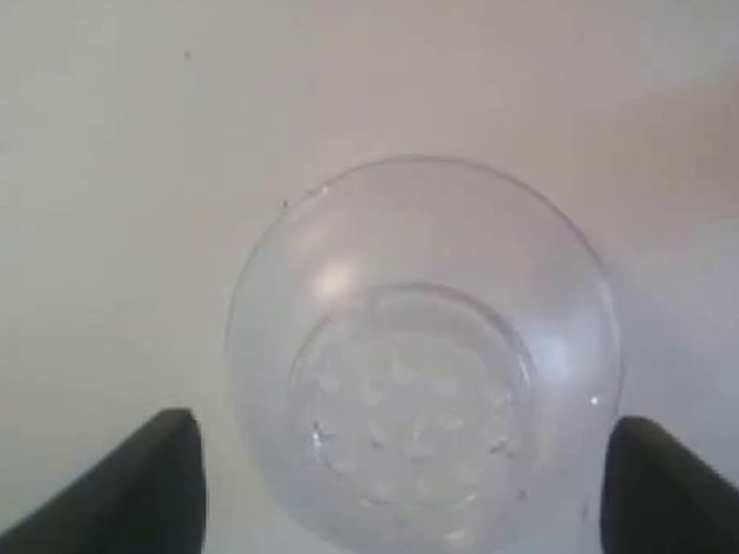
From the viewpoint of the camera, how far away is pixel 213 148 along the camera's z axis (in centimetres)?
19.7

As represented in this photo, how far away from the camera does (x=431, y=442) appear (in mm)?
199

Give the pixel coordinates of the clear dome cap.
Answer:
[423, 353]

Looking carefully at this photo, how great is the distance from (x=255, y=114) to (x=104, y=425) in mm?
86

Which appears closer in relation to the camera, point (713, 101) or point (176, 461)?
point (176, 461)

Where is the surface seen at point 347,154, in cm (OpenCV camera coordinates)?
(-0.5, -2.9, 19.3)

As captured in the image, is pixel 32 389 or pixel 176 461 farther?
pixel 32 389

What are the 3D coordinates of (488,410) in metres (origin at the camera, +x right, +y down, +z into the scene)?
(0.028, 0.032, 0.196)

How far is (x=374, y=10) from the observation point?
0.189m

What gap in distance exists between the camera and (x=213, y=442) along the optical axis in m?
0.206

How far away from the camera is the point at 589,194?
18.8 cm

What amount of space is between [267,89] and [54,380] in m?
0.090

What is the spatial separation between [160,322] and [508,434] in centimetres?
8.9

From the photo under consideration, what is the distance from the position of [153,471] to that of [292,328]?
4.04 inches

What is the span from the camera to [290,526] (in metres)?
0.206

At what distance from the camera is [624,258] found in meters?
0.188

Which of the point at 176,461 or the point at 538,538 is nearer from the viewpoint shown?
the point at 176,461

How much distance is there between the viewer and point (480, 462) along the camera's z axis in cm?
19.8
